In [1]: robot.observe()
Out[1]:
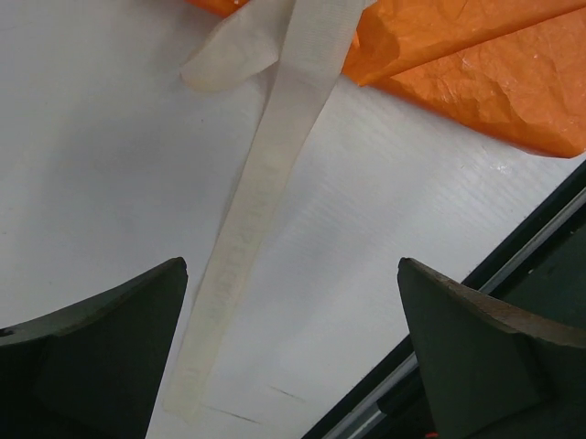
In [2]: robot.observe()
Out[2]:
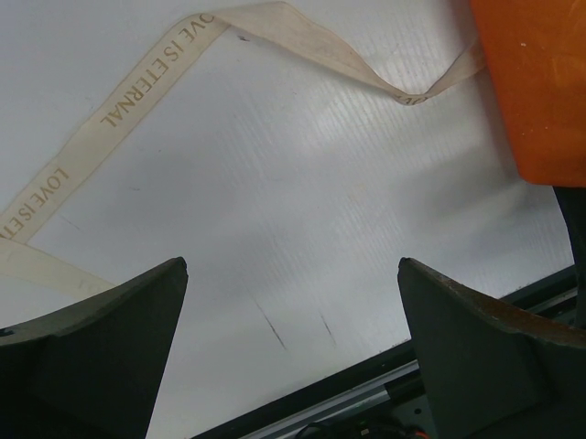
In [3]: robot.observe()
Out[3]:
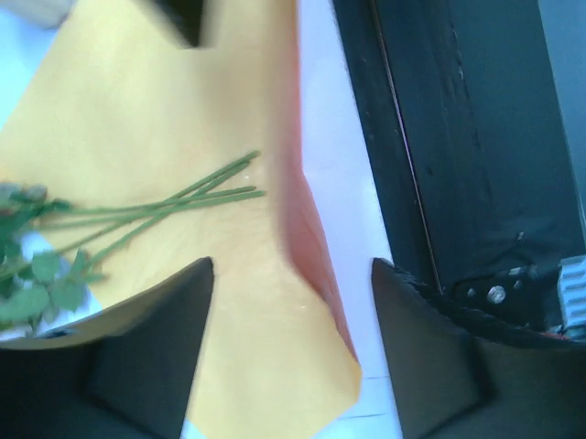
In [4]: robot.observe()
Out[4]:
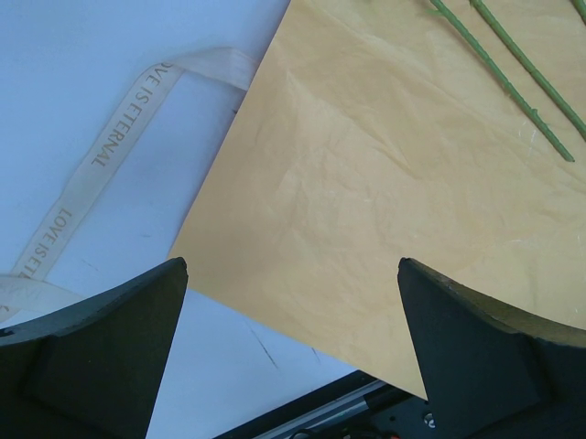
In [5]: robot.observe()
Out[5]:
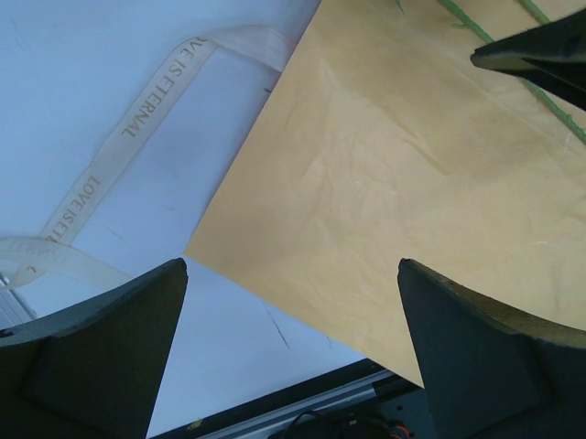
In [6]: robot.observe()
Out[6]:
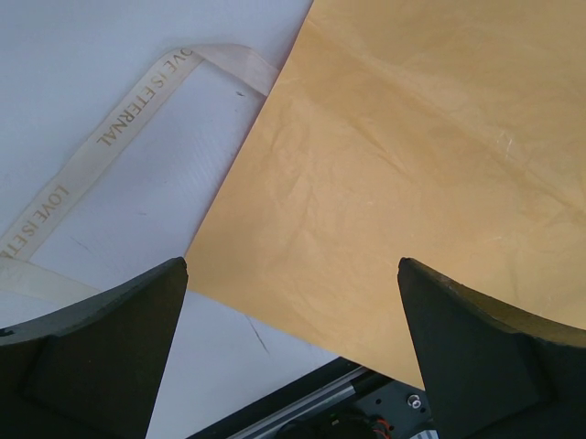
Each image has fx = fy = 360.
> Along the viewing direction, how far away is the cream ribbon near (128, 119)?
28.1 centimeters
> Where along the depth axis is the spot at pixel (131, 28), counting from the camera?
27.0 centimeters
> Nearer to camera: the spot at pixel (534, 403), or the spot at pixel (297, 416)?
The spot at pixel (534, 403)
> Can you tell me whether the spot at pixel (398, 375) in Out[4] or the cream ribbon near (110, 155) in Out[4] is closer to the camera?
The cream ribbon near (110, 155) in Out[4]
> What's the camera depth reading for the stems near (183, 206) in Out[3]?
40.3 centimeters
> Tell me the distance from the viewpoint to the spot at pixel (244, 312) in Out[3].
39.8 centimeters
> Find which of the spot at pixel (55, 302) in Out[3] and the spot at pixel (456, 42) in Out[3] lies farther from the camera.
The spot at pixel (55, 302) in Out[3]
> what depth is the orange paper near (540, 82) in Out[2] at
21.7 centimeters
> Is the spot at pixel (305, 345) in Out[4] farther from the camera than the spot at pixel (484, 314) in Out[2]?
Yes
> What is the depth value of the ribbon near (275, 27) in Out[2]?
23.7 centimeters
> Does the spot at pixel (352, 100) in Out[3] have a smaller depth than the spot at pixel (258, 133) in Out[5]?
No
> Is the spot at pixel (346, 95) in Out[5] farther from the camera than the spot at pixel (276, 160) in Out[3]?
No
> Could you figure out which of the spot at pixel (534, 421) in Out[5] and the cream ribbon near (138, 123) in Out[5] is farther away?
The cream ribbon near (138, 123) in Out[5]
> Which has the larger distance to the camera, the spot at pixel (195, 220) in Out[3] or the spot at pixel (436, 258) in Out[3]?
The spot at pixel (195, 220) in Out[3]
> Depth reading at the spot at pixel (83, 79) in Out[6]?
27.0 centimeters
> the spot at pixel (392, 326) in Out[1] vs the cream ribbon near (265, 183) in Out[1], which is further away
The spot at pixel (392, 326) in Out[1]
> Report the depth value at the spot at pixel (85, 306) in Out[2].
9.2 centimeters
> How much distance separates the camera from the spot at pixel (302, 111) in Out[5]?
27.4 centimeters
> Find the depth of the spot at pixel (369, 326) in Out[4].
33.3 centimeters
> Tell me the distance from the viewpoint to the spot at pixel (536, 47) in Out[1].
14.4 centimeters
